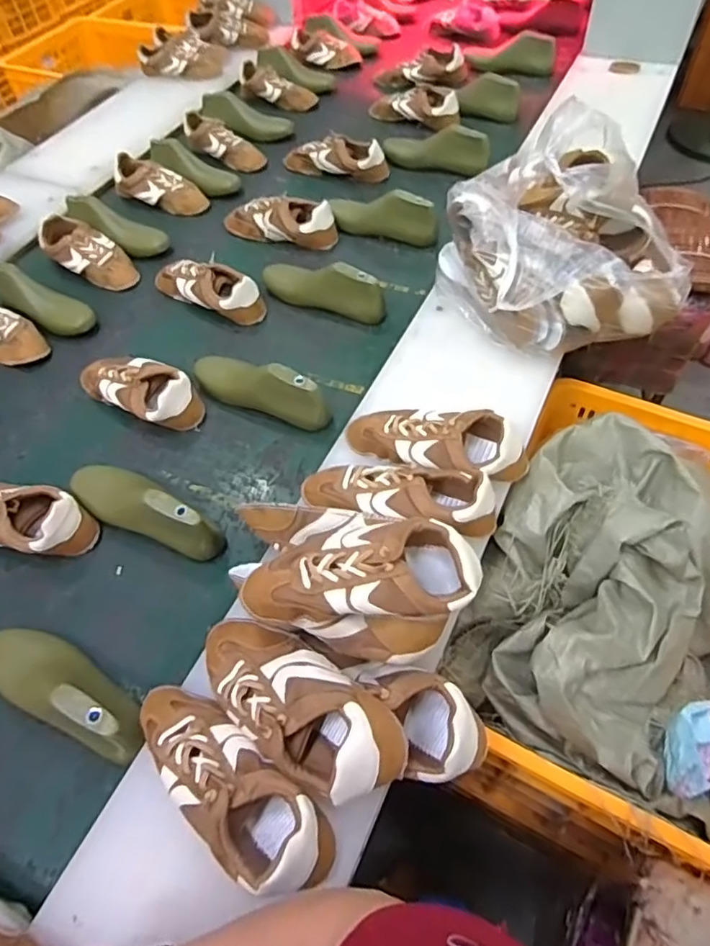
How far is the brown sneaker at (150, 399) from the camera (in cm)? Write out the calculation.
Edge pixels: (84, 368), (205, 413)
True span across the view ≈ 20.7 cm
Span in pixels = √((205 − 84)² + (413 − 368)²) = 129 px
Focal length ≈ 580 px
Depth = focal length × true span / span in pixels = 580 × 20.7 / 129 = 93.1 cm
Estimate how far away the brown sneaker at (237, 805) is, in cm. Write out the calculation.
Edge pixels: (141, 706), (319, 885)
True span across the view ≈ 23.5 cm
Span in pixels = √((319 − 141)² + (885 − 706)²) = 252 px
Depth = focal length × true span / span in pixels = 580 × 23.5 / 252 = 54.1 cm
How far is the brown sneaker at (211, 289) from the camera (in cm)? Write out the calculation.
Edge pixels: (159, 270), (266, 313)
True span across the view ≈ 21.2 cm
Span in pixels = √((266 − 159)² + (313 − 270)²) = 115 px
Depth = focal length × true span / span in pixels = 580 × 21.2 / 115 = 106.9 cm
